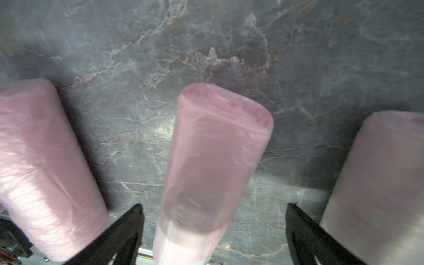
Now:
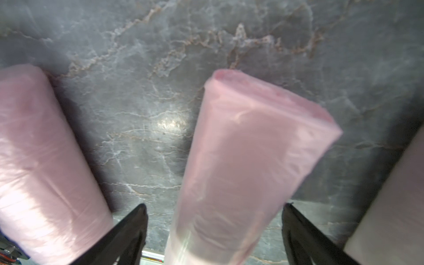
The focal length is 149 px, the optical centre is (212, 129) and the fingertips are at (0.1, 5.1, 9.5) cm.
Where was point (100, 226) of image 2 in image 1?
[97, 219]
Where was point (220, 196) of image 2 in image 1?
[194, 191]
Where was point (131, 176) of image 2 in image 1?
[126, 174]
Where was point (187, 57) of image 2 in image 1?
[171, 73]
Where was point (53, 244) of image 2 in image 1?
[55, 233]
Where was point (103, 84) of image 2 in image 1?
[102, 93]
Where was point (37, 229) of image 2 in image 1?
[42, 218]
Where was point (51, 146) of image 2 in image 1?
[57, 147]
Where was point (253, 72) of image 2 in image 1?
[225, 85]
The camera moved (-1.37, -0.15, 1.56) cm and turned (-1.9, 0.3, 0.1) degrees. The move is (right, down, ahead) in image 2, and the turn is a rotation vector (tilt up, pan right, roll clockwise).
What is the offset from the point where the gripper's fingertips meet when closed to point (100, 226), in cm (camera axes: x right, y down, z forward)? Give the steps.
Same point in image 1: (97, 219)
Lens distortion: small
Without the rotation = (97, 219) rotated by (1.9, -0.3, -0.1) degrees = (98, 213)
Parallax in y = 213 - 226 = -13 px
Pixels from centre = 213 - 129 = 84 px
Depth = (focal length × move down - pixels from centre × move ahead) / parallax = (149 × (-0.15) - 84 × 1.56) / (-13) = (-22.35 - 131.04) / (-13) = -153.39 / (-13) = 11.8 cm
Right of the camera ≈ -8.9 cm
Down from the camera ≈ 7.2 cm
From the fingertips = (right, down, depth) - fingertips = (-8.9, 7.2, 11.8) - (0.1, 5.1, 9.5) = (-9.0, 2.1, 2.3) cm
Between the fingers? no
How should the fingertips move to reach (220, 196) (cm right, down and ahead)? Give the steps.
Same point in image 1: (194, 191)
Lens distortion: small
Without the rotation = (194, 191) rotated by (1.9, -0.3, -0.1) degrees = (194, 185)
Parallax in x = 194 - 220 = -26 px
Pixels from centre = 194 - 212 = -18 px
Depth = (focal length × move right - pixels from centre × move ahead) / parallax = (149 × (-1.37) - (-18) × 1.56) / (-26) = (-204.13 - (-28.08)) / (-26) = -176.05 / (-26) = 6.8 cm
Right of the camera = (x - centre x) × depth / focal length = (220 - 212) × 6.8 / 149 = 0.4 cm
Down from the camera = (y - centre y) × depth / focal length = (196 - 129) × 6.8 / 149 = 3.1 cm
From the fingertips = (right, down, depth) - fingertips = (0.4, 3.1, 6.8) - (0.1, 5.1, 9.5) = (0.3, -2.0, -2.7) cm
Between the fingers? no
